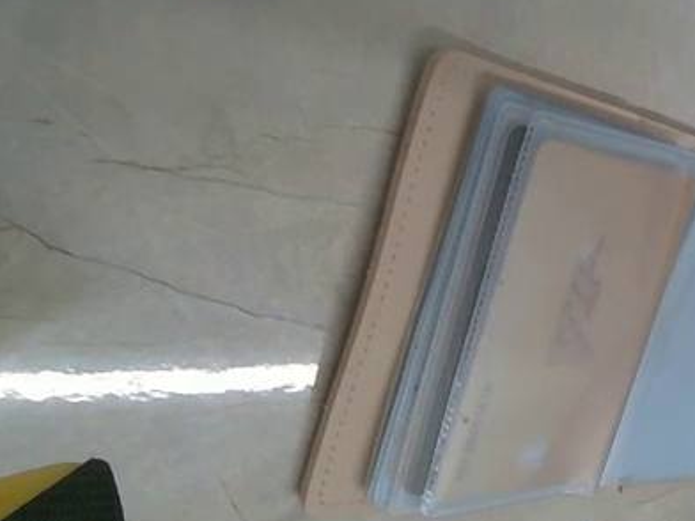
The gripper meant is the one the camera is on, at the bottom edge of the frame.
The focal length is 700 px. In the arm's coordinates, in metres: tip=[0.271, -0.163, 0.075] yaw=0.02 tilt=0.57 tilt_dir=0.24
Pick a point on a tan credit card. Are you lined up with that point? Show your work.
Tan credit card: pixel (603, 217)
Going straight down, the gripper lands at: (289, 333)
Offset right in the image ≈ 0.072 m
Offset up in the image ≈ 0.016 m
Image right, in the arm's axes = (cos(yaw), sin(yaw)) = (cos(0.02), sin(0.02)) = (1.000, 0.020)
Image up, in the arm's axes = (-sin(yaw), cos(yaw)) = (-0.020, 1.000)
Move = offset right · image right + offset up · image up = 0.072 · (1.000, 0.020) + 0.016 · (-0.020, 1.000) = (0.072, 0.017) m
Goal = tip + move = (0.271, -0.163) + (0.072, 0.017) = (0.343, -0.146) m
Length of the move = √(0.072² + 0.017²) = 0.074 m
Lined up (within 0.02 m)? 0.074 ≥ 0.02, so no
